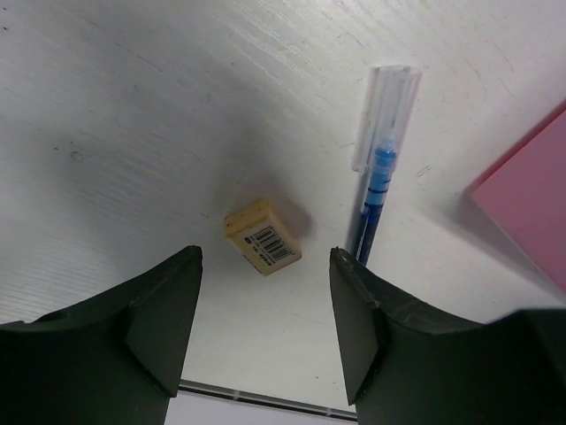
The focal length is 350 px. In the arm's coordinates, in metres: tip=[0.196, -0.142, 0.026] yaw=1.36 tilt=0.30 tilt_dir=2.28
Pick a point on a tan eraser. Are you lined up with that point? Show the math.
Tan eraser: pixel (262, 235)
Where the gripper would land: (262, 248)
Gap right in the picture ≈ 0.000 m
Gap up in the picture ≈ 0.007 m
Picture right, in the arm's axes = (cos(yaw), sin(yaw)) = (cos(1.36), sin(1.36)) = (0.209, 0.978)
Picture up, in the arm's axes = (-sin(yaw), cos(yaw)) = (-0.978, 0.209)
Move = gap right × picture right + gap up × picture up = 0.000 × (0.209, 0.978) + 0.007 × (-0.978, 0.209) = (-0.007, 0.001) m
Target = tip + move = (0.196, -0.142) + (-0.007, 0.001) = (0.189, -0.141) m
Distance to move = √((-0.007)² + 0.001²) = 0.007 m
Lined up (within 0.02 m)? 0.007 < 0.02, so yes
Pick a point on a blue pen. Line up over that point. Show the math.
Blue pen: pixel (376, 186)
Where the gripper would land: (262, 248)
Gap right in the picture ≈ 0.050 m
Gap up in the picture ≈ 0.025 m
Picture right, in the arm's axes = (cos(yaw), sin(yaw)) = (cos(1.36), sin(1.36)) = (0.209, 0.978)
Picture up, in the arm's axes = (-sin(yaw), cos(yaw)) = (-0.978, 0.209)
Move = gap right × picture right + gap up × picture up = 0.050 × (0.209, 0.978) + 0.025 × (-0.978, 0.209) = (-0.014, 0.054) m
Target = tip + move = (0.196, -0.142) + (-0.014, 0.054) = (0.182, -0.088) m
Distance to move = √((-0.014)² + 0.054²) = 0.056 m
Lined up already (within 0.02 m)? 0.056 ≥ 0.02, so no
